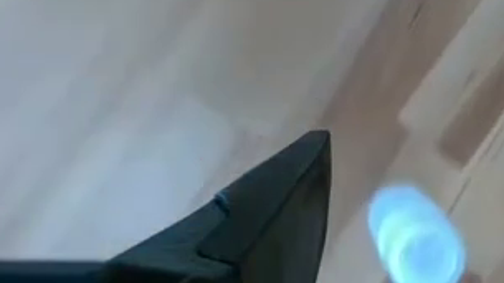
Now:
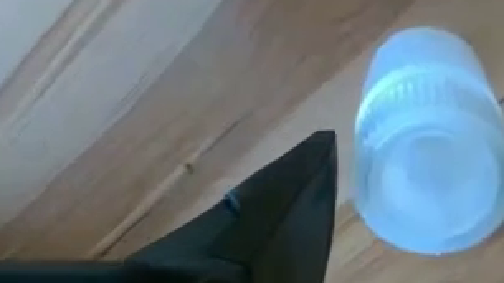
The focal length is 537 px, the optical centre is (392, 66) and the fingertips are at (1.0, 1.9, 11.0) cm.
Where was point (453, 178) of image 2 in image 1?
[439, 255]
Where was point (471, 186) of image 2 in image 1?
[442, 260]
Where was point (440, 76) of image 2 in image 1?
[418, 210]
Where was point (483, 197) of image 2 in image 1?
[449, 264]
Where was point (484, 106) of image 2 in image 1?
[440, 219]
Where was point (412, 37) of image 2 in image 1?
[389, 194]
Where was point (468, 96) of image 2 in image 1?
[430, 215]
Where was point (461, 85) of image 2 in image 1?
[424, 210]
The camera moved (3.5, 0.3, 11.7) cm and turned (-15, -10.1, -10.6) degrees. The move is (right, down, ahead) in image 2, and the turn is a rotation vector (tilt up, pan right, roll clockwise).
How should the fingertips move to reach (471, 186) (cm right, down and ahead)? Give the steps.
In image 1: (442, 260)
Lens distortion: small
Without the rotation = (442, 260) rotated by (15, 10.1, 10.6) degrees = (511, 129)
Disparity in y = 129 - 186 = -57 px
Pixels from centre = 129 - 66 = 63 px
Depth = (focal length * move down - pixels from centre * move ahead) / disparity = (537 * 0.3 - 63 * 11.7) / (-57) = (161.1 - 737.1) / (-57) = -576 / (-57) = 10.1 cm
Right of the camera = (x - centre x) * depth / focal length = (471 - 392) * 10.1 / 537 = 1.5 cm
Down from the camera = (y - centre y) * depth / focal length = (186 - 66) * 10.1 / 537 = 2.3 cm
Offset = (right, down, depth) - fingertips = (1.5, 2.3, 10.1) - (1.0, 1.9, 11.0) = (0.5, 0.4, -0.9) cm
Would closing now pinch that exact spot? yes
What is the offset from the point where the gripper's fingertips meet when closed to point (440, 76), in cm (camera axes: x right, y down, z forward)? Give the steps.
In image 1: (418, 210)
Lens distortion: small
Without the rotation = (418, 210) rotated by (15, 10.1, 10.6) degrees = (498, 79)
Disparity in x = 498 - 440 = 58 px
Pixels from centre = 498 - 392 = 106 px
Depth = (focal length * move right - pixels from centre * move ahead) / disparity = (537 * 3.5 - 106 * 11.7) / 58 = (1879.5 - 1240.2) / 58 = 639.3 / 58 = 11.0 cm
Right of the camera = (x - centre x) * depth / focal length = (440 - 392) * 11.0 / 537 = 1.0 cm
Down from the camera = (y - centre y) * depth / focal length = (76 - 66) * 11.0 / 537 = 0.2 cm
Offset = (right, down, depth) - fingertips = (1.0, 0.2, 11.0) - (1.0, 1.9, 11.0) = (0.0, -1.7, 0.0) cm
Would closing now pinch that exact spot? maybe
